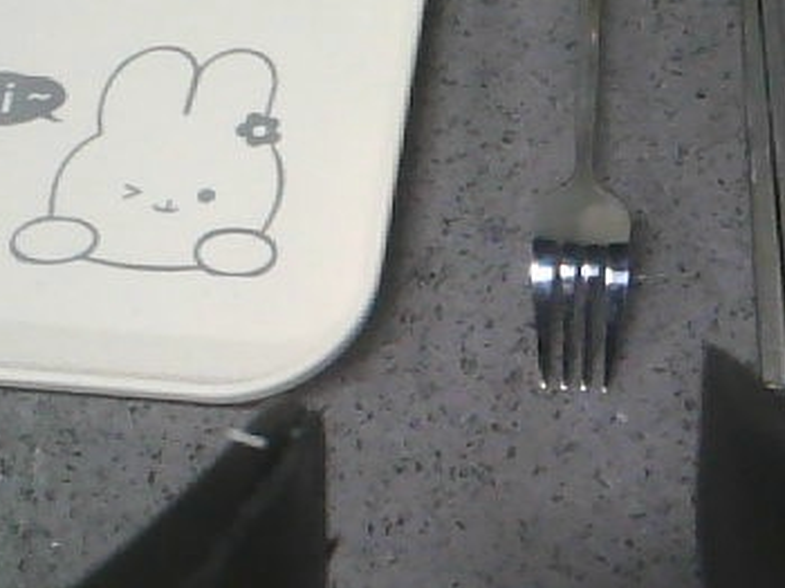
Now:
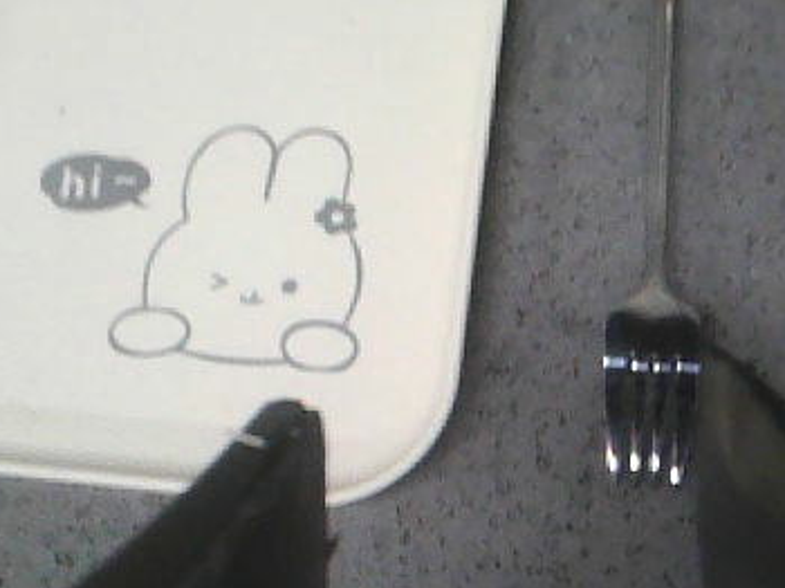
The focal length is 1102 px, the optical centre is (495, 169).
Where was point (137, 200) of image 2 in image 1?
[50, 116]
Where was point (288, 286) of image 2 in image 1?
[204, 195]
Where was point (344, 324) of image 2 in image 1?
[262, 231]
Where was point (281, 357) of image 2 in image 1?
[194, 264]
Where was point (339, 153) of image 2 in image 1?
[265, 71]
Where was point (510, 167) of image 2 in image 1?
[438, 85]
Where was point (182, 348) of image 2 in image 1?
[89, 256]
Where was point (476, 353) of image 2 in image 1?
[400, 260]
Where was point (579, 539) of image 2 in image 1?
[506, 440]
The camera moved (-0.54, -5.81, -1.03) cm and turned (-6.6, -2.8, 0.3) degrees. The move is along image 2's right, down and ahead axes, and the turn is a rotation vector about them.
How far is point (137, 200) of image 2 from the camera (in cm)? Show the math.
In image 1: (50, 116)
Lens distortion: small
Without the rotation = (50, 116) rotated by (6.6, 2.8, -0.3) degrees = (106, -8)
Shift in y = -8 − 200 = -208 px
Pixels from centre = -8 − 169 = -177 px
Depth = (focal length × move down − pixels from centre × move ahead) / shift = (1102 × (-5.81) − (-177) × (-1.03)) / (-208) = (-6402.62 − 182.31) / (-208) = -6584.93 / (-208) = 31.7 cm
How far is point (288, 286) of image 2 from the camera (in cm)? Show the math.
In image 1: (204, 195)
Lens distortion: small
Without the rotation = (204, 195) rotated by (6.6, 2.8, -0.3) degrees = (260, 70)
Shift in y = 70 − 286 = -216 px
Pixels from centre = 70 − 169 = -99 px
Depth = (focal length × move down − pixels from centre × move ahead) / shift = (1102 × (-5.81) − (-99) × (-1.03)) / (-216) = (-6402.62 − 101.97) / (-216) = -6504.59 / (-216) = 30.1 cm
